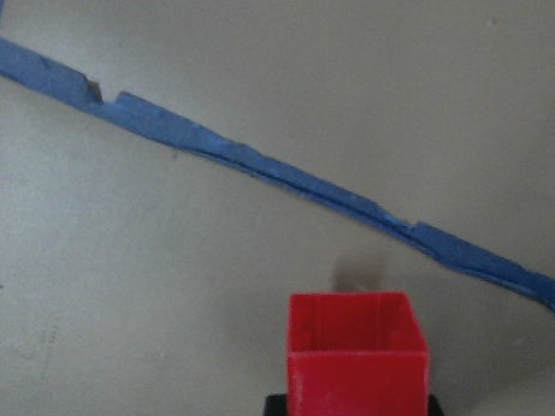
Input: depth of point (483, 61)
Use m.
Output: 0.142 m
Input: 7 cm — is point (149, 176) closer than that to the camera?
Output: no
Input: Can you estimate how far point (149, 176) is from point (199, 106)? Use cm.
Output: 2.5 cm
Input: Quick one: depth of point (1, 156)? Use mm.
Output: 165 mm
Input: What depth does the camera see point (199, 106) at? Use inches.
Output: 6.1 in
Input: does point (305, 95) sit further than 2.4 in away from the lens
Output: yes
